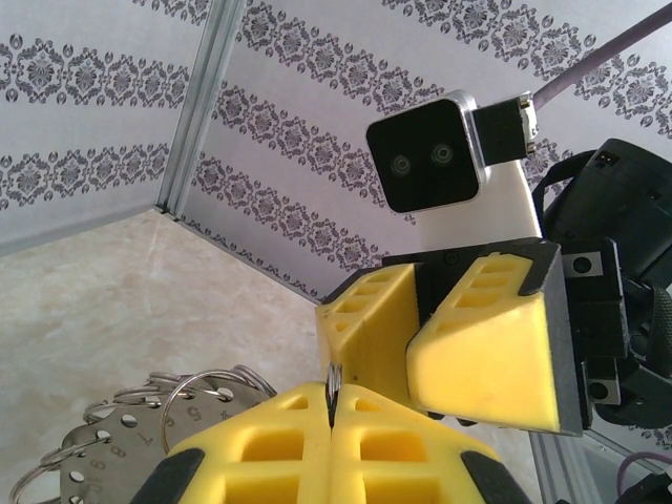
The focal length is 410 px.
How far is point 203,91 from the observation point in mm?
706

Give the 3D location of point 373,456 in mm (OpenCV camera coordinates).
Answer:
(8, 36, 73)

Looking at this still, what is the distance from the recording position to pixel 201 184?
2.559 feet

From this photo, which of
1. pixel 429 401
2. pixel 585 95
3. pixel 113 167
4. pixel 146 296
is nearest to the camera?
pixel 429 401

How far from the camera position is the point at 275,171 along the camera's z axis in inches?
28.71

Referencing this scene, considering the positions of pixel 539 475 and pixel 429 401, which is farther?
pixel 539 475

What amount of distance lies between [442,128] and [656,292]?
0.501ft

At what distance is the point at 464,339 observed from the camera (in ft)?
0.321

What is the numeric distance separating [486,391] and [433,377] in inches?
0.54

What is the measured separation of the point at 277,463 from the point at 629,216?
205 millimetres

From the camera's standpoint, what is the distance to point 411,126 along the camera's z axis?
16.8 centimetres

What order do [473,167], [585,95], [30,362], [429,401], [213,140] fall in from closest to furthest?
[429,401] < [473,167] < [30,362] < [585,95] < [213,140]

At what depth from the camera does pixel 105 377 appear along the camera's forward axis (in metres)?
0.400

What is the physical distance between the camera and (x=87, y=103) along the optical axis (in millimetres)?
530

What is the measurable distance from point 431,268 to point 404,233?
1.729 ft

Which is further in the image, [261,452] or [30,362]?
[30,362]

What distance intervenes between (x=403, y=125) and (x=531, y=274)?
83 mm

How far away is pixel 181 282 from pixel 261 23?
43.1 cm

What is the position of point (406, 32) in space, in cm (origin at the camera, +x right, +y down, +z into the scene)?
(11.4, -32.7, 60.0)

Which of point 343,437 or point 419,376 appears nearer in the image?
point 343,437

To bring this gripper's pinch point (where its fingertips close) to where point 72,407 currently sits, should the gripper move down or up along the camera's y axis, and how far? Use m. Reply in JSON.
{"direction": "down", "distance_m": 0.100}

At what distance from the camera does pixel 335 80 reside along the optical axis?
65.2 cm

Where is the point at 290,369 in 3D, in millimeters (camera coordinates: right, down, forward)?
(-49, 143, 521)

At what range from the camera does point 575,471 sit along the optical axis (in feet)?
1.888

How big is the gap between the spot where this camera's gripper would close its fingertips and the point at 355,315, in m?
0.039

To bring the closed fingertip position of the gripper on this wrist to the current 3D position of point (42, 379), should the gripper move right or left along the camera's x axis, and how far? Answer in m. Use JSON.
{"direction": "left", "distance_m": 0.261}

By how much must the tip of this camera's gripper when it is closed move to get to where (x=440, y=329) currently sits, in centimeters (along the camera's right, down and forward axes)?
(2.7, -1.6, 0.8)
